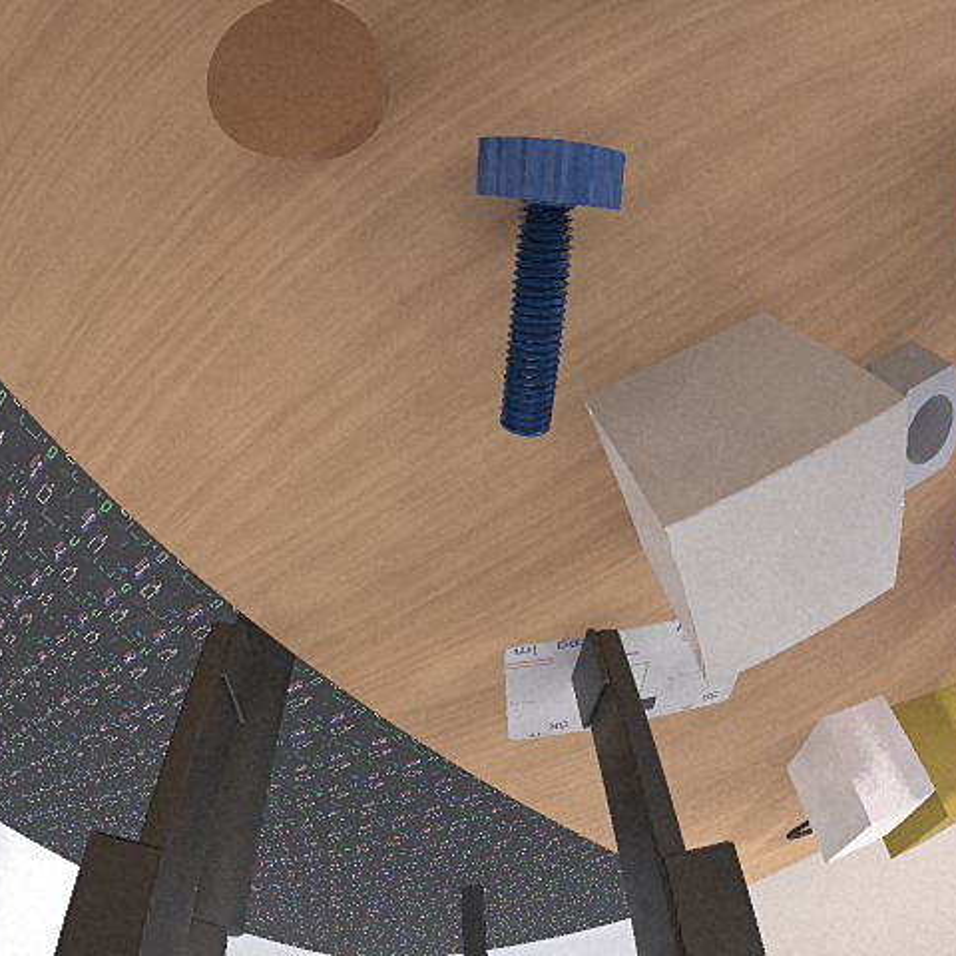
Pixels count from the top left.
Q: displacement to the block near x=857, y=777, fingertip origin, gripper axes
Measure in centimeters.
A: 19.5 centimetres to the right; 7.5 centimetres down; 3.6 centimetres back
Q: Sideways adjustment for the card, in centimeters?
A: 4.3 centimetres to the right
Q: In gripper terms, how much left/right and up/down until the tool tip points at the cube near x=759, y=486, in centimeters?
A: 5.1 centimetres to the right; 8.7 centimetres up
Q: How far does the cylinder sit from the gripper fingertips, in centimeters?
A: around 14.2 centimetres
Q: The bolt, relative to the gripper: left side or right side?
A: right
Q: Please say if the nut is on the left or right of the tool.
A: right
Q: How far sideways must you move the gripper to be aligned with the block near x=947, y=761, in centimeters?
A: 27.6 centimetres to the right
